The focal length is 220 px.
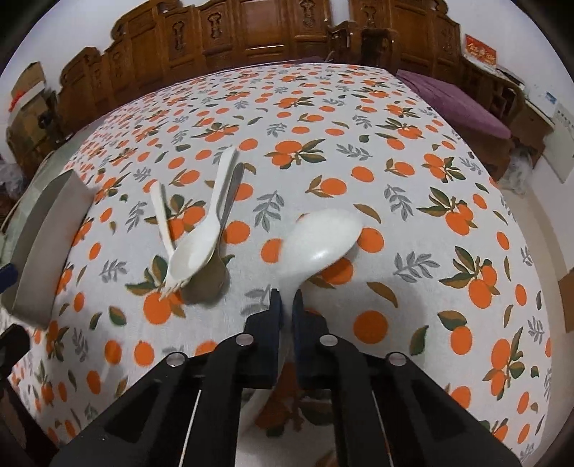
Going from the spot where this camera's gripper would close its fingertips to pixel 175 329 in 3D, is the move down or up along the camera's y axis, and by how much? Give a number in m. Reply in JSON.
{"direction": "down", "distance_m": 0.021}

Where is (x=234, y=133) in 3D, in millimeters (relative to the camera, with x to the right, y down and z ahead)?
(-62, -131, 239)

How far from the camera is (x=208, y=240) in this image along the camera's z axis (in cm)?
14.8

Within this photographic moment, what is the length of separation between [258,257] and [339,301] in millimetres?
61

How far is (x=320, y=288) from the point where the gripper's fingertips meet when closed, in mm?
23

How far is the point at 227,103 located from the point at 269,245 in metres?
0.285

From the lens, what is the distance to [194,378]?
63 millimetres

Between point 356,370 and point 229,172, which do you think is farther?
point 229,172

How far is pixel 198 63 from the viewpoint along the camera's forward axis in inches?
32.84

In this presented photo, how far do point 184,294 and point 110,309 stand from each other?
0.255 feet

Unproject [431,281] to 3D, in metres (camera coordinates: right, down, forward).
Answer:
(0.101, 0.027, 0.128)

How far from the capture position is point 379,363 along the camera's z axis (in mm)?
68

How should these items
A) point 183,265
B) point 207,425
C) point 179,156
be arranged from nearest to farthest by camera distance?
point 207,425
point 183,265
point 179,156

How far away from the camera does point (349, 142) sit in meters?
0.213

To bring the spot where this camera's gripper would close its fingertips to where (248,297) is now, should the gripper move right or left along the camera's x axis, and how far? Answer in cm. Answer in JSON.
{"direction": "left", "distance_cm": 2.4}

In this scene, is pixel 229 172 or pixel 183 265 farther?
pixel 229 172

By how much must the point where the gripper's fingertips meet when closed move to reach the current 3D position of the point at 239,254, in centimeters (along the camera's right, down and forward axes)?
(-3.3, -2.8, 2.2)

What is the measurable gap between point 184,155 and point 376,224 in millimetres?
221

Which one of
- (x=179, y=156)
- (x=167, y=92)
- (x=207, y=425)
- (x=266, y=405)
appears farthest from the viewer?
(x=167, y=92)

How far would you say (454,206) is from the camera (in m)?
0.159

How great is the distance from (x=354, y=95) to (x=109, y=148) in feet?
1.501

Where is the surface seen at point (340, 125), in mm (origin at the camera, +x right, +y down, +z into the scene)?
(66, -141, 234)

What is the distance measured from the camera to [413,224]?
153 mm

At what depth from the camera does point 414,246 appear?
14.3cm

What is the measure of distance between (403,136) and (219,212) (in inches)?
9.01

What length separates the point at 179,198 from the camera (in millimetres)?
188

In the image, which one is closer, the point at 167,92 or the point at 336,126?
the point at 336,126
